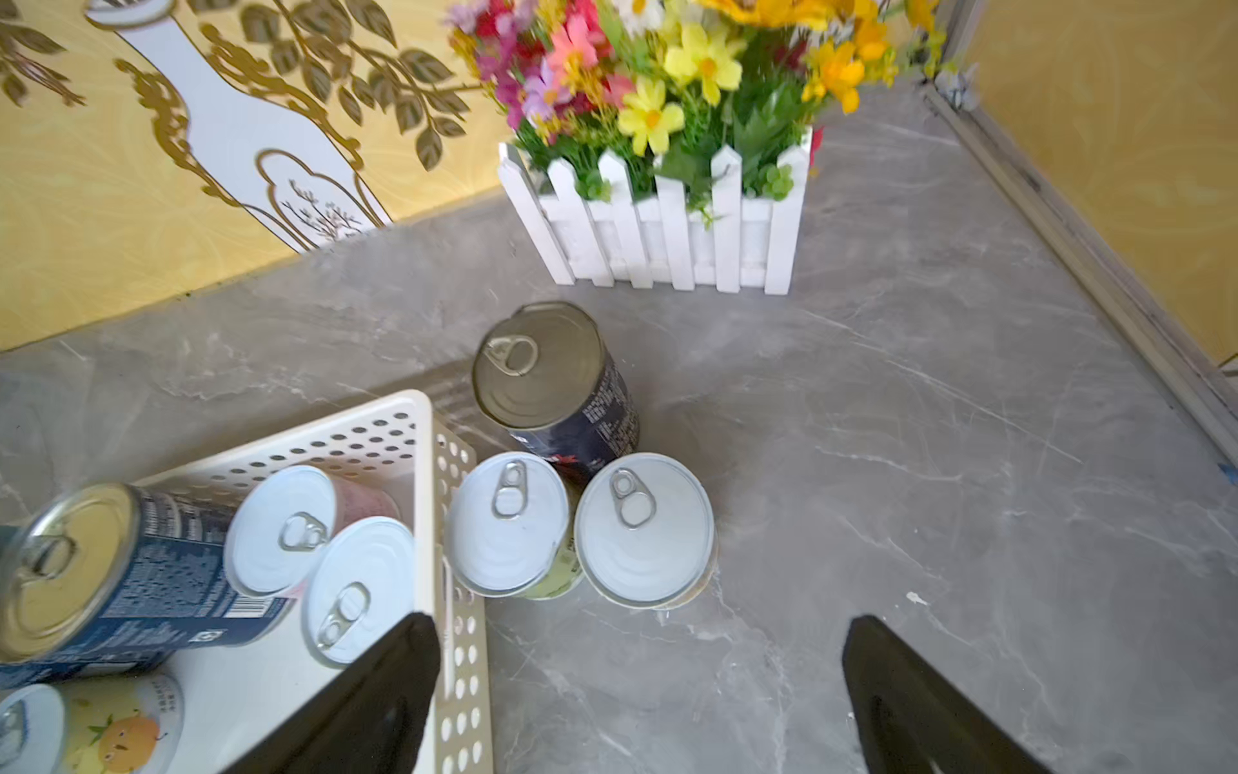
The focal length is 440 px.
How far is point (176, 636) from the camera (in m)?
0.260
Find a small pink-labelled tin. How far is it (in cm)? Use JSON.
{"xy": [298, 509], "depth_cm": 27.7}
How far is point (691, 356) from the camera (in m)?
0.338
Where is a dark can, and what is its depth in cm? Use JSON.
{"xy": [548, 382], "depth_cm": 22.4}
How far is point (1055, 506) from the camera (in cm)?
25.5
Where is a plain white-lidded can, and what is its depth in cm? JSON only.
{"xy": [647, 538], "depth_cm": 22.9}
